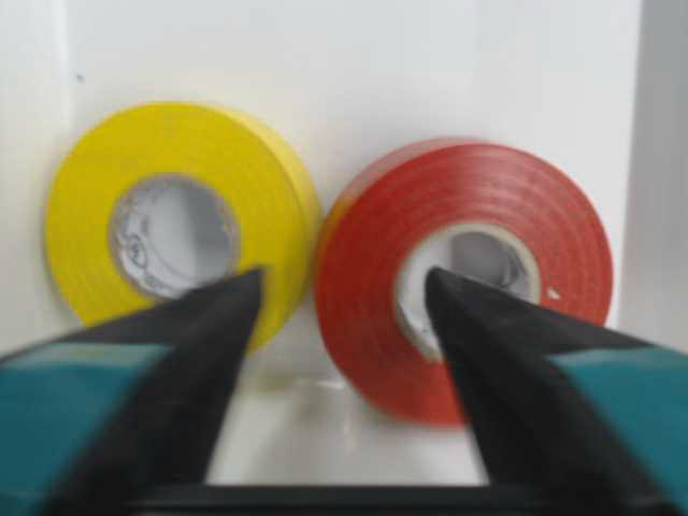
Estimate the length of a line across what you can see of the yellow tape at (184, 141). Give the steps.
Physical size ≈ 7.4 cm
Edges: (46, 201), (315, 239)
Apparent size = √((315 − 46)² + (239 − 201)²) = 272 px
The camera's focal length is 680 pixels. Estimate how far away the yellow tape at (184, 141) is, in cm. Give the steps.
Distance = focal length × physical size ÷ apparent size = 680 × 7.4 ÷ 272 = 18.5 cm
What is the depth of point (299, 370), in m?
0.20
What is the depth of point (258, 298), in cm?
16.1
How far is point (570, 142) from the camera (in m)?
0.18
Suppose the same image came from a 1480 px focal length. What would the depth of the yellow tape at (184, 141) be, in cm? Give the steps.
Distance = focal length × physical size ÷ apparent size = 1480 × 7.4 ÷ 272 = 40.3 cm
